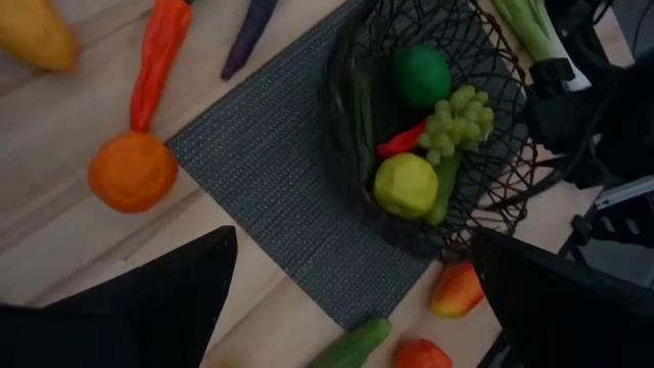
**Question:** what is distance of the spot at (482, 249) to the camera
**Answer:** about 0.102 meters

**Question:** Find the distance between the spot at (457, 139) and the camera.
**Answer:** about 0.394 meters

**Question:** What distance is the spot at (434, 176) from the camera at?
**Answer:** about 0.390 meters

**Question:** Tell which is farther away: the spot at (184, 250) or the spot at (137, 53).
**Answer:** the spot at (137, 53)

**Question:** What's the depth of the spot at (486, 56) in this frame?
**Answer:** about 0.517 meters

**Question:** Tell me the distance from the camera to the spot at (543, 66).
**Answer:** about 0.437 meters

